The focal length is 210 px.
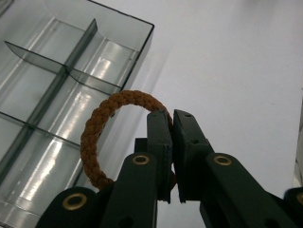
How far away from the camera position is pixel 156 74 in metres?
0.221

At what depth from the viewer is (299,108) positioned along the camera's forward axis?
22.7 cm

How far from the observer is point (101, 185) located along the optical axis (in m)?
0.084

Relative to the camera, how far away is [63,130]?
18.7cm

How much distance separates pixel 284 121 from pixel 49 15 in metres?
0.277

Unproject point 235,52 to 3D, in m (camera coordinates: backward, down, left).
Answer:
(-0.243, -0.072, -0.099)

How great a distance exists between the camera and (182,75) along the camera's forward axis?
0.224 metres

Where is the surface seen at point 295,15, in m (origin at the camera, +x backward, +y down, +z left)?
(-0.277, -0.133, -0.196)

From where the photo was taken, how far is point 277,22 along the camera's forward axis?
0.269 meters

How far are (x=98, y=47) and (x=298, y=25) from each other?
0.858 ft

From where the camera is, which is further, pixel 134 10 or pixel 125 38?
pixel 134 10

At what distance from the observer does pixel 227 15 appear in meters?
0.262

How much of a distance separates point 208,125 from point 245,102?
5.3 cm

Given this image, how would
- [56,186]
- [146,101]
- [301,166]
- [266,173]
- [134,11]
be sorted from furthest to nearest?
[301,166]
[134,11]
[266,173]
[56,186]
[146,101]

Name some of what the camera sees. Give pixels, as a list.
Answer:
- brown braided ring [106, 123]

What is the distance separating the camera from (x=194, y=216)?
0.582 feet

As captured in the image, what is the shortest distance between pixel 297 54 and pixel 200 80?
0.137 m
